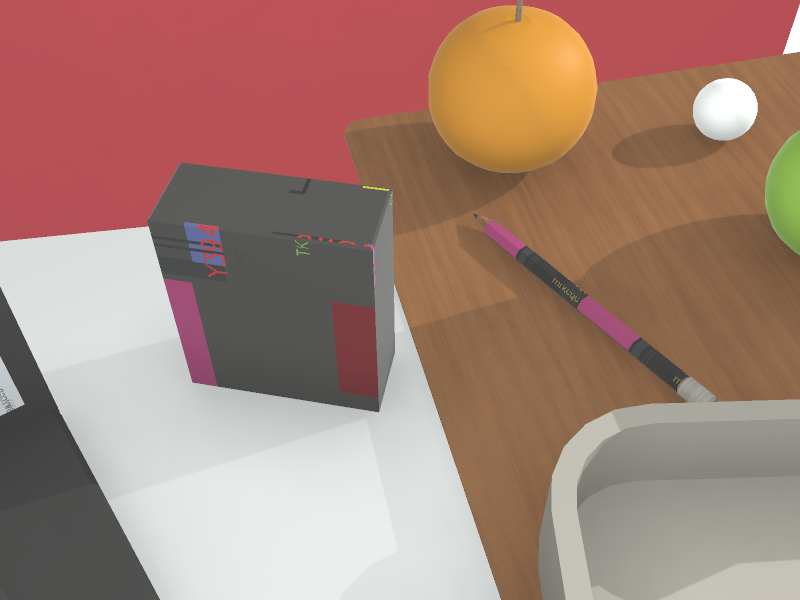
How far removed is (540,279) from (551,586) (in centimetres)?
14.1

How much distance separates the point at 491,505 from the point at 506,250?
0.118 meters

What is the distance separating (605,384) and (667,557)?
0.071 meters

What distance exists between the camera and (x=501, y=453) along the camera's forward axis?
319 millimetres

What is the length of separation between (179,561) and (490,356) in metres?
0.133

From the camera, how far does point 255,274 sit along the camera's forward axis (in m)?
0.291

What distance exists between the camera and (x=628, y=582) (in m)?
0.284

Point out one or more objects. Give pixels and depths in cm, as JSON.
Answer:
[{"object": "pencil", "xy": [597, 314], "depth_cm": 35.4}, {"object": "box", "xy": [280, 282], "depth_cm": 29.1}]

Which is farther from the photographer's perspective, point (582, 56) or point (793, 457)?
point (582, 56)

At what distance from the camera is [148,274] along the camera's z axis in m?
0.381

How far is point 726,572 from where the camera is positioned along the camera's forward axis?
0.286 m

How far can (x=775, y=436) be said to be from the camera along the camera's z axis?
0.291 m

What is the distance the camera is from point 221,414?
33.3cm

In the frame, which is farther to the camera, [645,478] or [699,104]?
[699,104]

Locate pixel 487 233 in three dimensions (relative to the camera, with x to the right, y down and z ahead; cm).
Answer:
(3.7, -2.8, 38.8)

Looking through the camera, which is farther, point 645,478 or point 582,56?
point 582,56

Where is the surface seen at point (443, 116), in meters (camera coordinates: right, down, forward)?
(0.019, -0.078, 0.393)

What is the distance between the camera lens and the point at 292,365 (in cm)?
32.2
